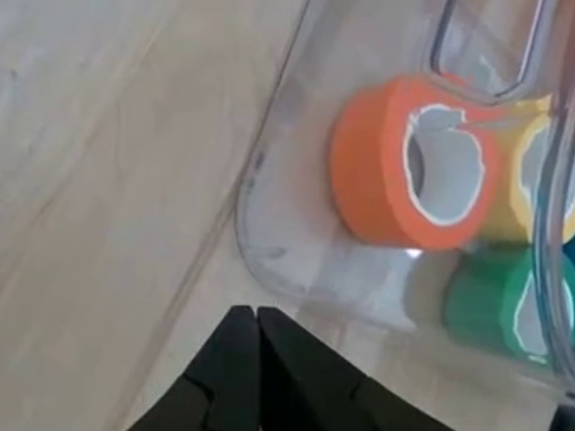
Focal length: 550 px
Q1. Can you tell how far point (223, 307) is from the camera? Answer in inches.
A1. 7.1

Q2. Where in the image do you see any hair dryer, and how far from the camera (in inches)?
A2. Can't see any hair dryer

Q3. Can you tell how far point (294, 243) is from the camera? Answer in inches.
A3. 7.8

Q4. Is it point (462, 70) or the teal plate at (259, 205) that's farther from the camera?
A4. Not visible

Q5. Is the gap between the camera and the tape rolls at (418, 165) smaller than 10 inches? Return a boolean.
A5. True

